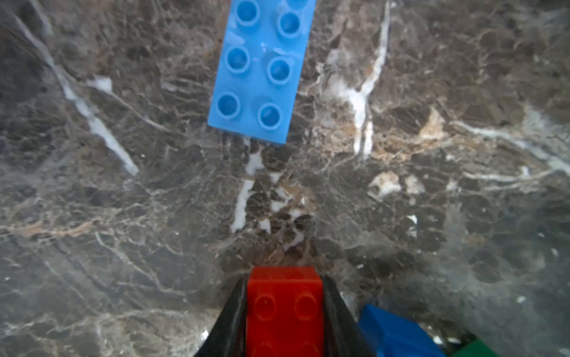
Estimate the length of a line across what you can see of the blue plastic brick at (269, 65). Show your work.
Physical span ≈ 3.0 cm
Edge pixels: (221, 55), (301, 72)
Span in the image = √((301 − 221)² + (72 − 55)²) = 82 px
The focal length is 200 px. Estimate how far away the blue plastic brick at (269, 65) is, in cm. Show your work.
Depth = focal length × physical span ÷ span in the image = 200 × 3.0 ÷ 82 = 7.3 cm
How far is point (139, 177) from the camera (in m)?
0.097
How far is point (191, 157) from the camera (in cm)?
9.8
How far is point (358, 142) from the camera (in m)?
0.100
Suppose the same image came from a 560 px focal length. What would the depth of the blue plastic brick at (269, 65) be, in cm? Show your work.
Depth = focal length × physical span ÷ span in the image = 560 × 3.0 ÷ 82 = 20.5 cm
